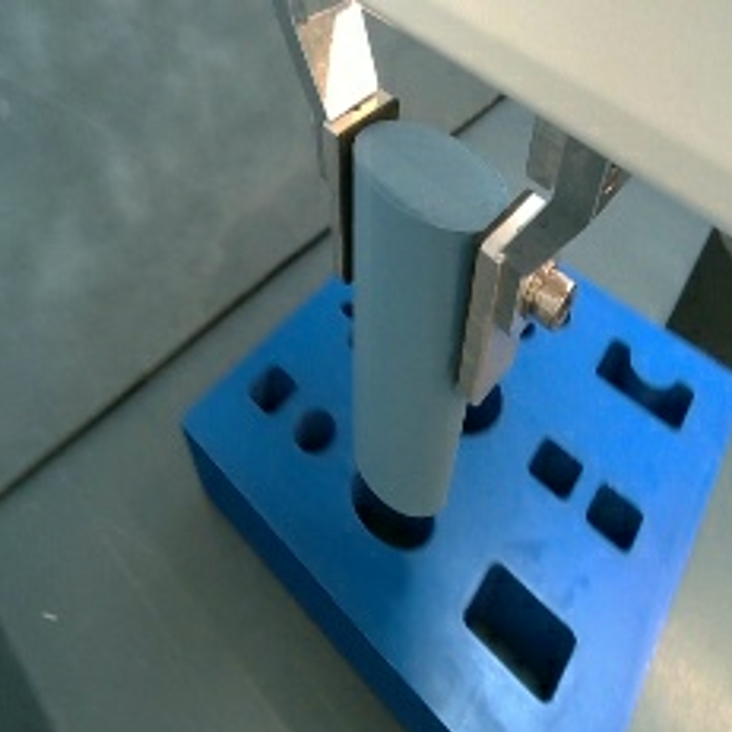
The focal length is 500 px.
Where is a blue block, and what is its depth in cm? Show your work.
Position in the image: (514, 648)
Edge pixels: (342, 648), (695, 349)
Size in the image = √((695 − 342)² + (648 − 349)²) = 463 px
True size ≈ 24.5 cm
Depth = focal length × true size / size in the image = 500 × 24.5 / 463 = 26.5 cm
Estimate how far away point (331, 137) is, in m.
0.13
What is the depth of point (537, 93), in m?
0.07
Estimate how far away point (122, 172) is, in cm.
32.1
